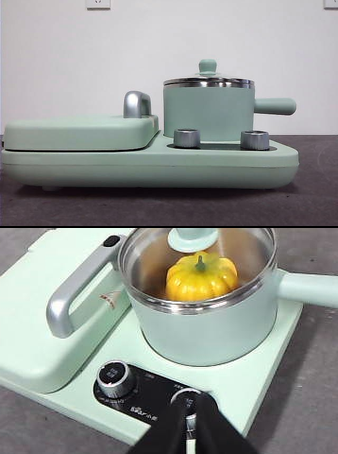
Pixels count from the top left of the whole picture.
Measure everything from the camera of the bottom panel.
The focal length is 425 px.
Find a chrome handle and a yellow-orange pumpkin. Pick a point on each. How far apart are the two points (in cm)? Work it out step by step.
Chrome handle: at (74, 282), depth ≈ 45.2 cm
Yellow-orange pumpkin: at (200, 276), depth ≈ 45.5 cm
Difference across the image ≈ 13.4 cm
Depth difference = 45.5 − 45.2 = 0.3 cm
Total distance = √(difference across the image² + depth difference²) = √(13.4² + 0.3²) = 13.4 cm
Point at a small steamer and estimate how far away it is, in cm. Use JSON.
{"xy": [210, 322], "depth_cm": 38.7}
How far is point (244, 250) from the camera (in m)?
0.452
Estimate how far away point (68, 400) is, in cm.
43.1
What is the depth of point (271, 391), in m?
0.466
